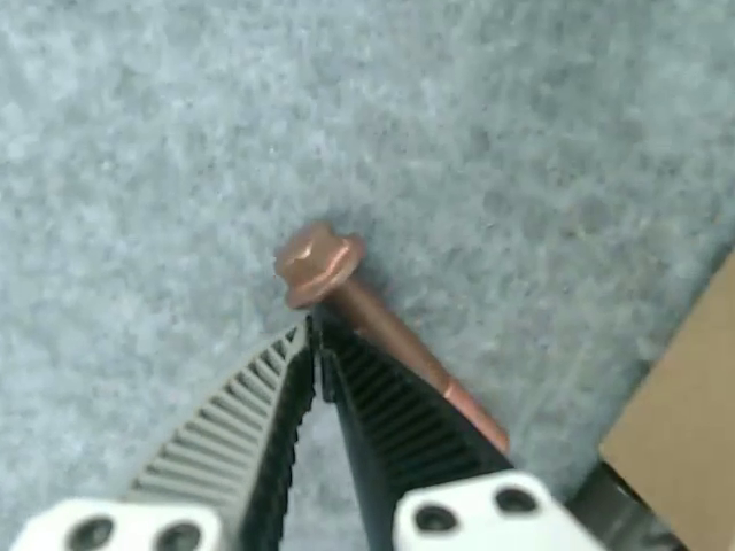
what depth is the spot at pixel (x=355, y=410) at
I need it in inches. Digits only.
3.9
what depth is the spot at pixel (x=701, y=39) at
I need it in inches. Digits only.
4.1
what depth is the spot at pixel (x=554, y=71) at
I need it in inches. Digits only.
4.1
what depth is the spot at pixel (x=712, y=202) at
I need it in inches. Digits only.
4.6
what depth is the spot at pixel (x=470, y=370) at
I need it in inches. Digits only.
4.9
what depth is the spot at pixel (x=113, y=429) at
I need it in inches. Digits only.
4.8
